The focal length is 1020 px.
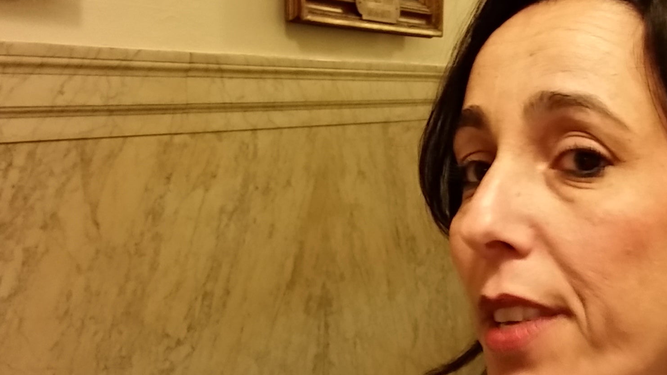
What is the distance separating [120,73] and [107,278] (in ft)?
1.24

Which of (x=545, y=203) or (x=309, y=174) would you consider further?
(x=309, y=174)

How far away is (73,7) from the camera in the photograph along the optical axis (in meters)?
1.86

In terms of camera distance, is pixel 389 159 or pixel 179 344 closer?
pixel 179 344

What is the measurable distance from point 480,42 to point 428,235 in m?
1.97

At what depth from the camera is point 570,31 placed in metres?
1.04

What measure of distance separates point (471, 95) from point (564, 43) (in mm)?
124

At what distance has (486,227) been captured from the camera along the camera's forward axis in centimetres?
99

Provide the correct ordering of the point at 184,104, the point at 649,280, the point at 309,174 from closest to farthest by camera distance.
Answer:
1. the point at 649,280
2. the point at 184,104
3. the point at 309,174

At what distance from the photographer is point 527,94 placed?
103 cm

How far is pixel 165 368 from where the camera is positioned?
6.85 feet

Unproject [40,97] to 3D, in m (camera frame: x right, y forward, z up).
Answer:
(-0.48, 1.76, 0.15)

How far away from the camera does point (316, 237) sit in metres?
2.57

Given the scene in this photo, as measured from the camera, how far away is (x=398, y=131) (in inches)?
117

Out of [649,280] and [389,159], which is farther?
[389,159]

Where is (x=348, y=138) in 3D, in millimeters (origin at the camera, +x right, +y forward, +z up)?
(43, 2705, 128)

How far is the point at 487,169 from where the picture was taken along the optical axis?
113 centimetres

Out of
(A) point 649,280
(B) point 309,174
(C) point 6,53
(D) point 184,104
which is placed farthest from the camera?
(B) point 309,174

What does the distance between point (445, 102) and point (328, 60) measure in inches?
51.0

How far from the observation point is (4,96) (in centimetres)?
169

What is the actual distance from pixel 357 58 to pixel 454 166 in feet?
4.76

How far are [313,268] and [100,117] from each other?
0.83 meters

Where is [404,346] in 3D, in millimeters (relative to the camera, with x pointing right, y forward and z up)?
(217, 3079, -483)
